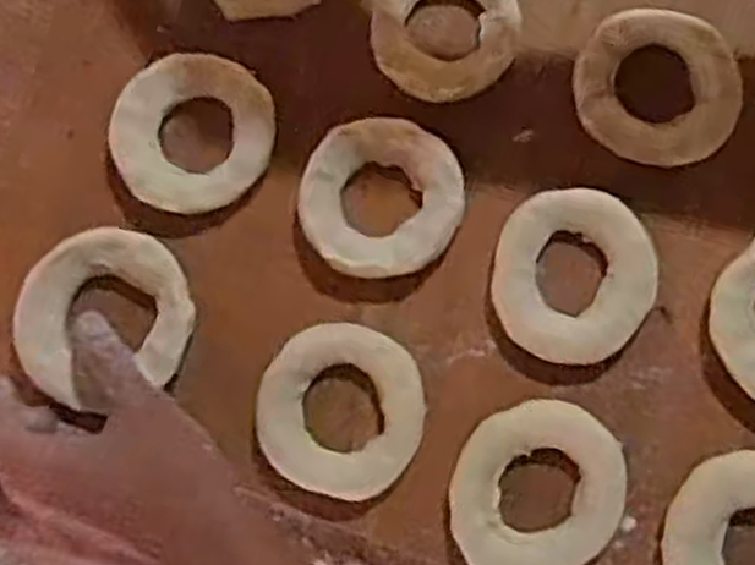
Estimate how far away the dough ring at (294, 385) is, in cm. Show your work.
Opposite edges: (340, 322), (340, 502)
Physical size: about 8.1 cm
Size in the image = 502 - 322 = 180 px
Focal length: about 980 px
Distance from the camera = focal length * physical size / size in the image = 980 * 8.1 / 180 = 44.1 cm
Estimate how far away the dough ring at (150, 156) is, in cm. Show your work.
Opposite edges: (107, 132), (276, 132)
Physical size: about 8.1 cm
Size in the image = 276 - 107 = 169 px
Distance from the camera = focal length * physical size / size in the image = 980 * 8.1 / 169 = 47.0 cm
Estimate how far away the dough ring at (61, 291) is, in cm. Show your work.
Opposite edges: (11, 318), (196, 318)
Physical size: about 8.5 cm
Size in the image = 196 - 11 = 185 px
Distance from the camera = focal length * physical size / size in the image = 980 * 8.5 / 185 = 45.0 cm
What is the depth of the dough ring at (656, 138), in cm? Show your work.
Opposite edges: (572, 88), (743, 88)
Physical size: about 8.1 cm
Size in the image = 743 - 572 = 171 px
Distance from the camera = focal length * physical size / size in the image = 980 * 8.1 / 171 = 46.4 cm
